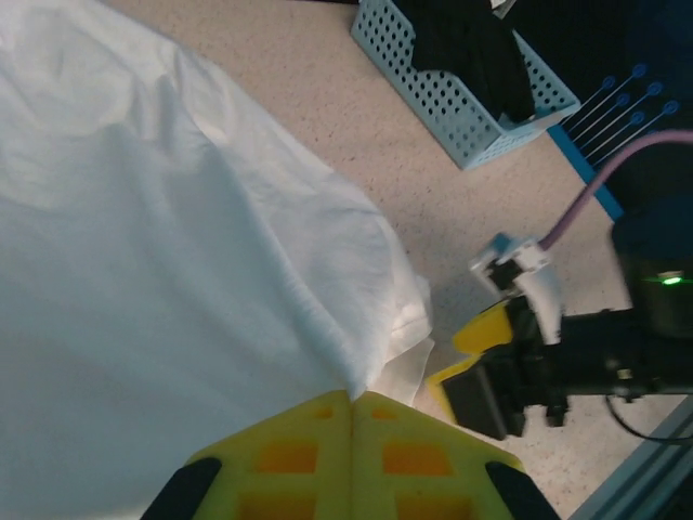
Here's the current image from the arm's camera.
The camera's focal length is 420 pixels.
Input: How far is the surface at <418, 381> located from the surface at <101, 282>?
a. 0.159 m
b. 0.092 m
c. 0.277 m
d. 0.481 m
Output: c.
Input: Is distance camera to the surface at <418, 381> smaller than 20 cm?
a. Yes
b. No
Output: b.
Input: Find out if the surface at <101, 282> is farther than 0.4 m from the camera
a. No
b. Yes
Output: a.
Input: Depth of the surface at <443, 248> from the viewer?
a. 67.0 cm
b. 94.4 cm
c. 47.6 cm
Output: c.
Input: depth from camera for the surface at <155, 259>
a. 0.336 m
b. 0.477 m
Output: a.
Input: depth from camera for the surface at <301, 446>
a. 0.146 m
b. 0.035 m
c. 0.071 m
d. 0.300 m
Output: c.
